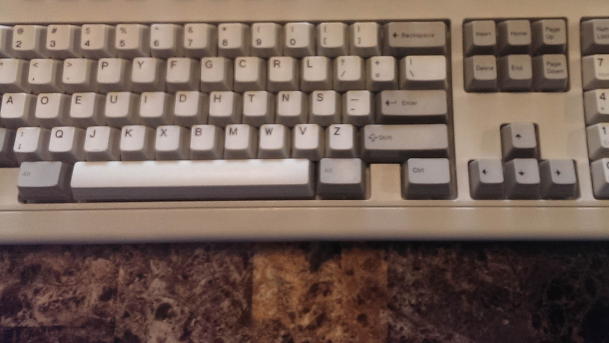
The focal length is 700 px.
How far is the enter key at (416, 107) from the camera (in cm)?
39.1
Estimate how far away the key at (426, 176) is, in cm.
38.0
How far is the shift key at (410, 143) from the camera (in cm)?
38.7
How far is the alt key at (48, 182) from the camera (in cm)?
38.2
